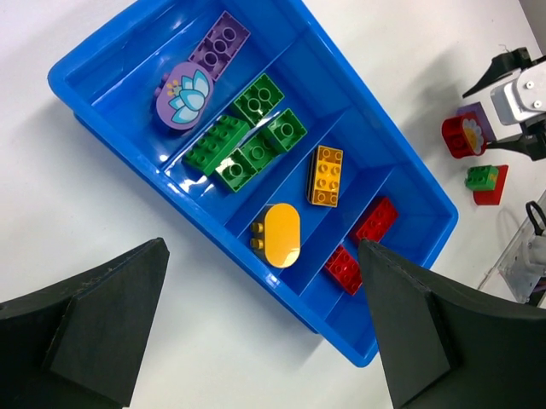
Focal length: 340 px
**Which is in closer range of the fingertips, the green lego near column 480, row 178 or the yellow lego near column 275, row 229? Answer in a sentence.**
The yellow lego is the nearer one.

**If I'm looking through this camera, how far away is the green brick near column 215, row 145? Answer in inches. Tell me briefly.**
12.0 inches.

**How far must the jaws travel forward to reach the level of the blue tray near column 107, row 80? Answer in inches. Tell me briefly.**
Approximately 7.0 inches.

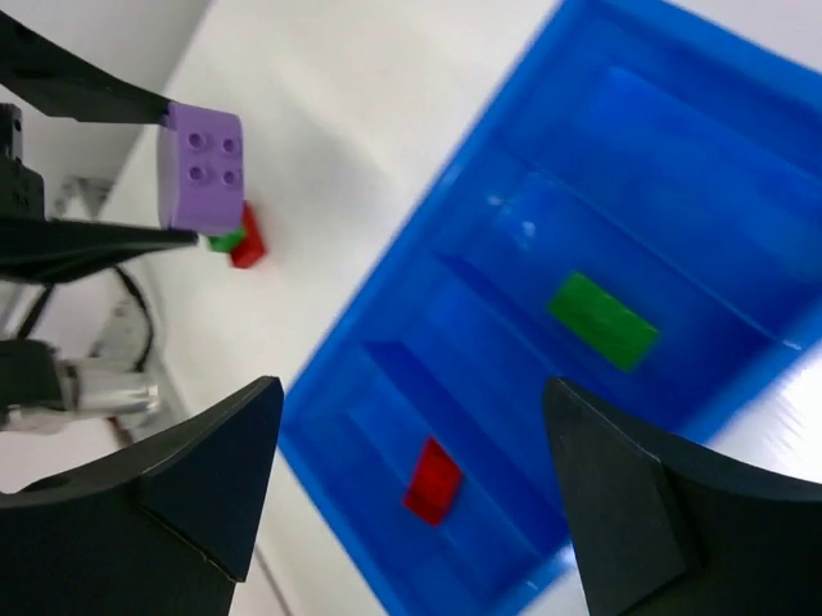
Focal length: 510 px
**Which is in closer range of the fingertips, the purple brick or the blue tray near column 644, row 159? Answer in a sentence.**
The purple brick is the nearer one.

